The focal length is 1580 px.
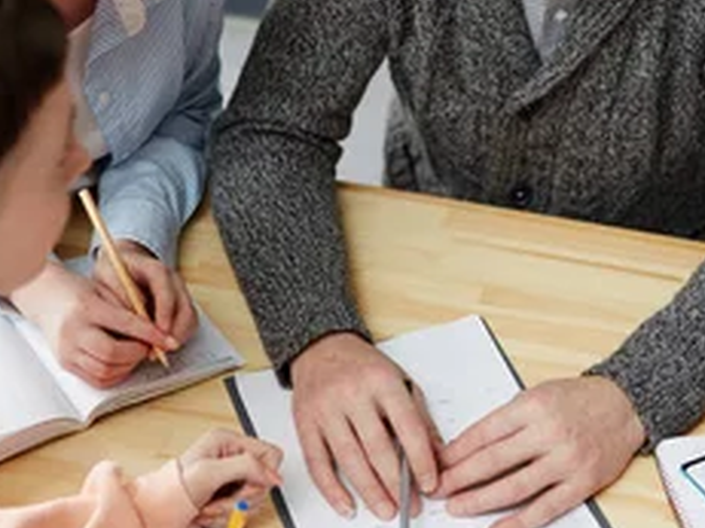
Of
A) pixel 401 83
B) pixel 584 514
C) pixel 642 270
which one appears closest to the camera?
pixel 584 514

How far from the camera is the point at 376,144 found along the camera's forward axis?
2990 millimetres

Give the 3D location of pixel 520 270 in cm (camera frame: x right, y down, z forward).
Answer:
(15, 1, 144)

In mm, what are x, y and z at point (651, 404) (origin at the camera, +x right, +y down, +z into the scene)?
(242, 113, 1272)

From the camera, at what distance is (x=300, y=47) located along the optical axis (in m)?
1.57

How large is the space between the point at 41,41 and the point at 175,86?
720mm

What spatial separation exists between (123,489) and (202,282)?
334 millimetres

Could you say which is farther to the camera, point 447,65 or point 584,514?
point 447,65

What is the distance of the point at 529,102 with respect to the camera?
1.60 m

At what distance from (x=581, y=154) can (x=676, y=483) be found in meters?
0.51

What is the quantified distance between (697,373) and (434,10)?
1.61ft

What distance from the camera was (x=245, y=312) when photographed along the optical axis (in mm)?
1438

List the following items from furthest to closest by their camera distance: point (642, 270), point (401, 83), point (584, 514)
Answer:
point (401, 83)
point (642, 270)
point (584, 514)

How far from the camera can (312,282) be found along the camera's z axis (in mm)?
1389

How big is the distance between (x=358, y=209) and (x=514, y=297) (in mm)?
203

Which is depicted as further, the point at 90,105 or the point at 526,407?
the point at 90,105

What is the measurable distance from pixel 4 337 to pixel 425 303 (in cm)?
37

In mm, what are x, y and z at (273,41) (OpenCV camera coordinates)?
(-78, -221, 1574)

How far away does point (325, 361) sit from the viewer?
4.33 feet

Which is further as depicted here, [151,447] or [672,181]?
[672,181]

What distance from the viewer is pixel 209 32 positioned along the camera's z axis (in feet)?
5.60

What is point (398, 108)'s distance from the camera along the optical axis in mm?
1894

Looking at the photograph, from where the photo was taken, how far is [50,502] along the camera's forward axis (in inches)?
47.5
